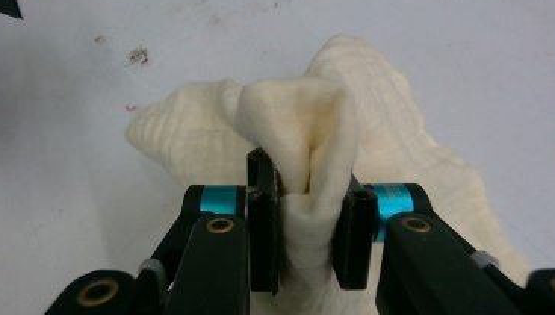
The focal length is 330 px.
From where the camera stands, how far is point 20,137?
0.246m

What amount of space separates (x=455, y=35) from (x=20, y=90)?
354 millimetres

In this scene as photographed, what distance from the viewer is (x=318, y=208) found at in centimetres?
8.3

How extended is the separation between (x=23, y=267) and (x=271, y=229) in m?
0.198

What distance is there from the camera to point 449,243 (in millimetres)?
63

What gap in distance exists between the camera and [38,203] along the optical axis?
0.701 feet

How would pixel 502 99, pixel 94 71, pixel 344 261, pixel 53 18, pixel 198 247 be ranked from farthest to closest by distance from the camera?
pixel 53 18
pixel 94 71
pixel 502 99
pixel 344 261
pixel 198 247

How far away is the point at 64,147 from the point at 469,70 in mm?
292

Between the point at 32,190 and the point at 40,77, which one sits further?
the point at 40,77

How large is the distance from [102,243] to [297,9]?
0.760 feet

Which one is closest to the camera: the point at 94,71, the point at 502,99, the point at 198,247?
the point at 198,247

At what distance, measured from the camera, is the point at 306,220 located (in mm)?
83

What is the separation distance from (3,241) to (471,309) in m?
0.259

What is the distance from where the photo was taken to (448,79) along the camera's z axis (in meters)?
0.227

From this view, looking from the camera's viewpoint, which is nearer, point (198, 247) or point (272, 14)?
point (198, 247)

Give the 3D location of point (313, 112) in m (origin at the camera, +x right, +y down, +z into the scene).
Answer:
(0.011, -0.013, 0.100)

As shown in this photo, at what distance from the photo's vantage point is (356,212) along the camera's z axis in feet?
0.257

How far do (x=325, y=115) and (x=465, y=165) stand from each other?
0.117m

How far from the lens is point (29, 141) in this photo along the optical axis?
24.2 cm

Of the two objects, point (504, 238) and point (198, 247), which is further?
point (504, 238)

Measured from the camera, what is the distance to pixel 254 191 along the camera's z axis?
0.082 meters

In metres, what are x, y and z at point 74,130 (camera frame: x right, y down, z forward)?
(-0.154, -0.020, 0.242)

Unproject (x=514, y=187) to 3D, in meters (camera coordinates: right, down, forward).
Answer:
(0.131, 0.016, 0.186)
